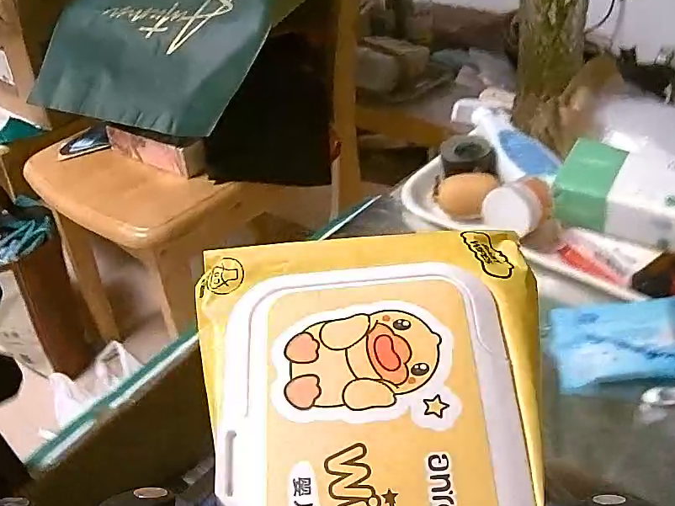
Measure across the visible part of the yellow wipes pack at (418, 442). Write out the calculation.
Physical size ≈ 6.0 cm
Opposite edges: (216, 452), (538, 437)
Size in the image = √((538 - 216)² + (452 - 437)²) = 322 px
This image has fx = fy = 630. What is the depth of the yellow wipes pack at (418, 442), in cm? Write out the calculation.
Distance = focal length × physical size / size in the image = 630 × 6.0 / 322 = 11.7 cm
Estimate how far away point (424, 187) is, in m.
0.689
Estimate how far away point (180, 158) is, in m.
0.783
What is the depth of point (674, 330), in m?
0.495
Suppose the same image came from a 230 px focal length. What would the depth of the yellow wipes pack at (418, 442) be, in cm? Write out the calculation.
Distance = focal length × physical size / size in the image = 230 × 6.0 / 322 = 4.3 cm
